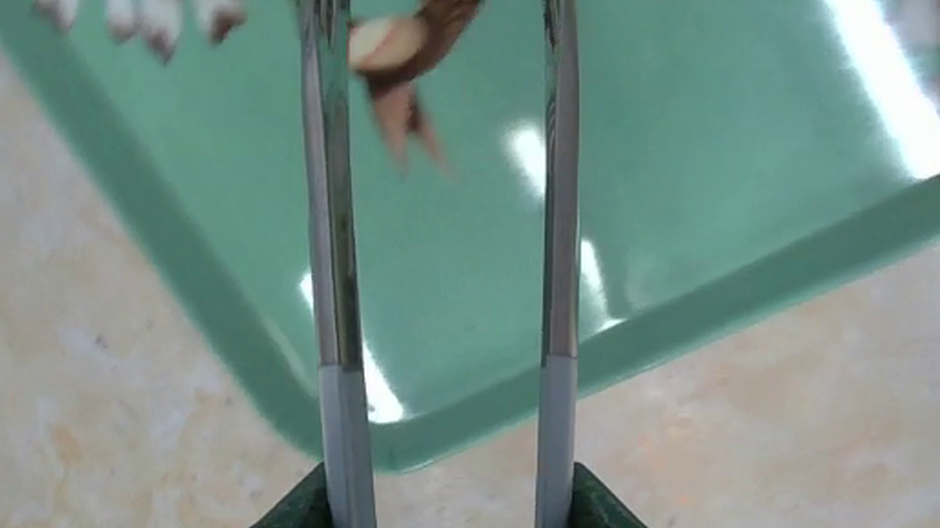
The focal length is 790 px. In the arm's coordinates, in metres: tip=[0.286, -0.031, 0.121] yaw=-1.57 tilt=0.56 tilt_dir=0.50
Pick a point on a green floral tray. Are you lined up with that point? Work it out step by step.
Green floral tray: at (786, 164)
Spot straight below the gripper: (562, 308)
Error right in the image ≈ 0.058 m
Error up in the image ≈ 0.047 m
Image right, in the arm's axes = (cos(yaw), sin(yaw)) = (cos(-1.57), sin(-1.57)) = (0.001, -1.000)
Image up, in the arm's axes = (-sin(yaw), cos(yaw)) = (1.000, 0.001)
Move = error right · image right + error up · image up = 0.058 · (0.001, -1.000) + 0.047 · (1.000, 0.001) = (0.047, -0.058) m
Goal = tip + move = (0.286, -0.031) + (0.047, -0.058) = (0.333, -0.089) m
Distance to move = √(0.047² + (-0.058)²) = 0.075 m
Lined up (within 0.02 m)? 0.075 ≥ 0.02, so no
